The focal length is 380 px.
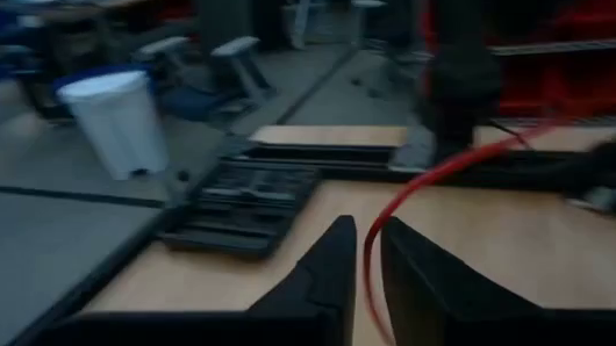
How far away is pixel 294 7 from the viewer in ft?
15.304

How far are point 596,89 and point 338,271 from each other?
76.44 inches

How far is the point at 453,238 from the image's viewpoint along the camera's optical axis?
407 millimetres

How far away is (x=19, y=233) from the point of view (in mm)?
2142

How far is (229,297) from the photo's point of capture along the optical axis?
40.1 centimetres

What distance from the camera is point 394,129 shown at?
0.657 m

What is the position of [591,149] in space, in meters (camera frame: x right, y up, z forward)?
(0.328, 0.027, 0.409)

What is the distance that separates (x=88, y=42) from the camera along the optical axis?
3.345 m

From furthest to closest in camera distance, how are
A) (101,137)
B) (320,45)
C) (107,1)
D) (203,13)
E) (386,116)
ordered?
(320,45) → (107,1) → (386,116) → (101,137) → (203,13)

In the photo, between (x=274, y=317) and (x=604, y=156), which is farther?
(x=604, y=156)

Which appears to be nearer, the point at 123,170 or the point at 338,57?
the point at 123,170

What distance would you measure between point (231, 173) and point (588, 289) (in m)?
0.468

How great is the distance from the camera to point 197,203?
542 millimetres

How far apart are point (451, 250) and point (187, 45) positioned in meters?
2.328

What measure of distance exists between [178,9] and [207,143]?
67.02 inches

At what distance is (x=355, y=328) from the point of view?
33.7 cm

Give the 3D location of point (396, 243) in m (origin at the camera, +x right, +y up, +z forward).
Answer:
(0.021, -0.016, 0.086)
